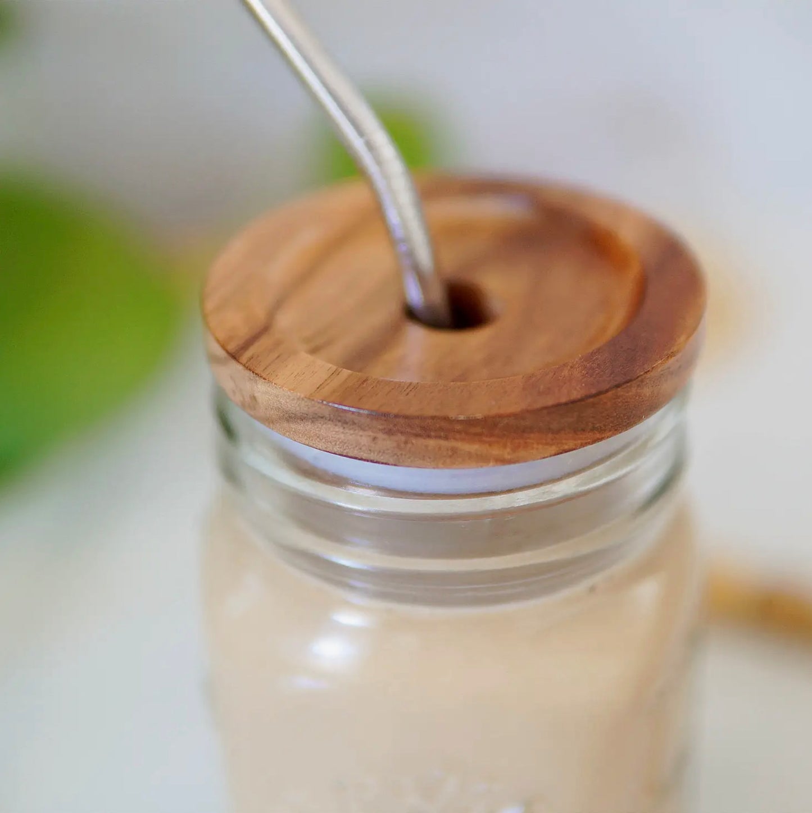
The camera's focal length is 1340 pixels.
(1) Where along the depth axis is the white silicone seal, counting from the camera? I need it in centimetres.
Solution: Roughly 22.2 cm.
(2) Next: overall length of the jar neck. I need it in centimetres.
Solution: Around 7.6 cm long.
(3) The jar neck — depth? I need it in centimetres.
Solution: About 23.1 cm.
